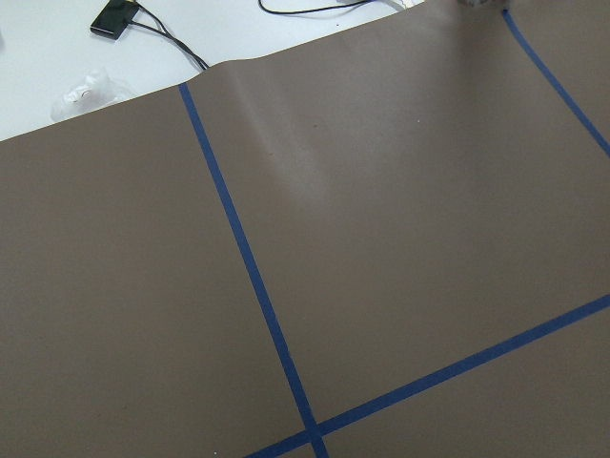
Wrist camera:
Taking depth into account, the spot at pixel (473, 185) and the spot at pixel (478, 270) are 9.2 centimeters apart.
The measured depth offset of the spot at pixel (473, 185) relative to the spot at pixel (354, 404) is 7.8 centimeters.
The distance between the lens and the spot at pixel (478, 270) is 42.4 centimeters.
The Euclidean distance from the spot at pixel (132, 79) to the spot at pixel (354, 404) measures 54.6 centimeters.
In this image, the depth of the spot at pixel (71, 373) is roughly 39.5 centimeters.
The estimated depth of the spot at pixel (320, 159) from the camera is 47.4 centimeters.
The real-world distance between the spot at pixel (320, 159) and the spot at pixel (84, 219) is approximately 25.2 centimeters.
